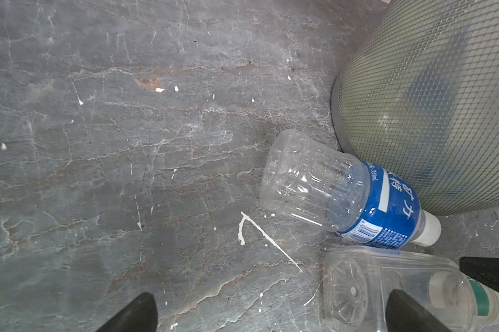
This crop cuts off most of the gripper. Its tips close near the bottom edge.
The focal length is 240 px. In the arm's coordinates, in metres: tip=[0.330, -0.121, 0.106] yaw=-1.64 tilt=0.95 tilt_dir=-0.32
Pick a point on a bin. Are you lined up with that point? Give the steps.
Bin: pixel (484, 93)
Where the gripper would land if lowered straight down: (228, 302)
Error right in the image: about 0.135 m
Error up in the image: about 0.115 m
Image right, in the arm's axes = (cos(yaw), sin(yaw)) = (cos(-1.64), sin(-1.64)) = (-0.069, -0.998)
Image up, in the arm's axes = (-sin(yaw), cos(yaw)) = (0.998, -0.069)
Move = error right * image right + error up * image up = 0.135 * (-0.069, -0.998) + 0.115 * (0.998, -0.069) = (0.105, -0.143) m
Target = tip + move = (0.330, -0.121) + (0.105, -0.143) = (0.435, -0.264) m
Length of the move = sqrt(0.105^2 + (-0.143)^2) = 0.177 m
Lined up (within 0.02 m)? 0.177 >= 0.02, so no
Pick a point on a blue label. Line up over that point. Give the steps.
Blue label: pixel (390, 208)
Where the gripper would land if lowered straight down: (228, 302)
Error right in the image: about 0.103 m
Error up in the image: about 0.058 m
Image right, in the arm's axes = (cos(yaw), sin(yaw)) = (cos(-1.64), sin(-1.64)) = (-0.069, -0.998)
Image up, in the arm's axes = (-sin(yaw), cos(yaw)) = (0.998, -0.069)
Move = error right * image right + error up * image up = 0.103 * (-0.069, -0.998) + 0.058 * (0.998, -0.069) = (0.051, -0.107) m
Target = tip + move = (0.330, -0.121) + (0.051, -0.107) = (0.381, -0.228) m
Length of the move = sqrt(0.051^2 + (-0.107)^2) = 0.119 m
Lined up before moving (within 0.02 m)? 0.119 >= 0.02, so no
